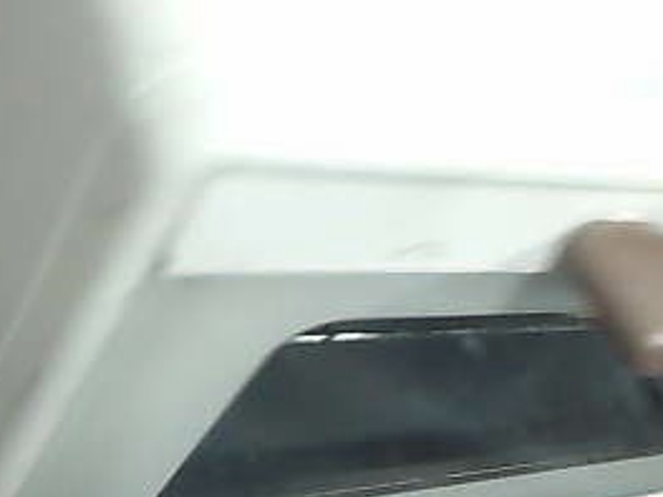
**Question:** Is pixel x=1, y=488 less than 0.44 m from the camera? Return JSON.
**Answer:** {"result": true}

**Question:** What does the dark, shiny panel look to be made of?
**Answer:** It looks like dark glass or glossy plastic.

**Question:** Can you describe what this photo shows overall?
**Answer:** This is a blurry close-up of a pale, boxy surface with a dark, glossy panel set into its lower part. A brownish, rounded shape that may be a fingertip pokes in from the right edge. The top of the view is washed out by bright white.

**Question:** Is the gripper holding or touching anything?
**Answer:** Can't tell; no gripper is clearly visible.

**Question:** Compute the depth of the point near x=392, y=142 in camera coordinates. Measure in meters. Return JSON.
**Answer:** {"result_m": 0.159}

